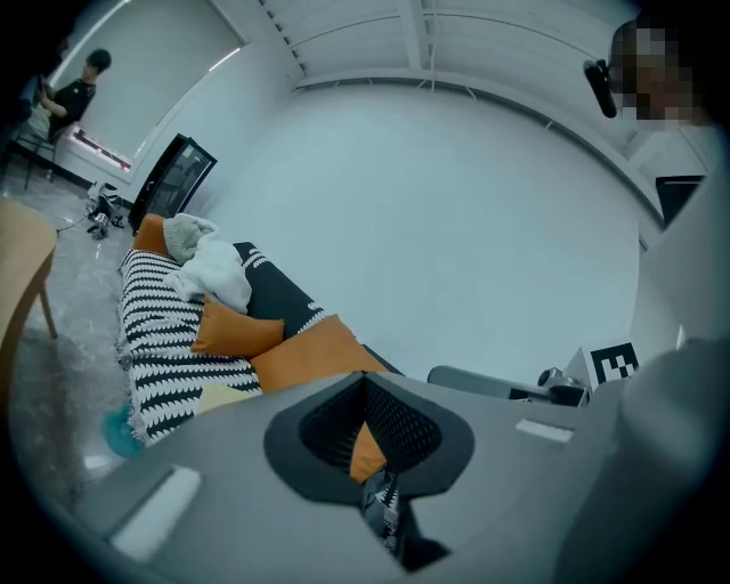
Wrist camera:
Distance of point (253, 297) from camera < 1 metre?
Yep.

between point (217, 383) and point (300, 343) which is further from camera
Point (300, 343).

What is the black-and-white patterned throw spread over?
the sofa

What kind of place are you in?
a white-walled indoor room with a sofa

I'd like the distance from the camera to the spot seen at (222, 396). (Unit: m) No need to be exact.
0.35 metres.

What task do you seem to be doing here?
perhaps tidying the sofa

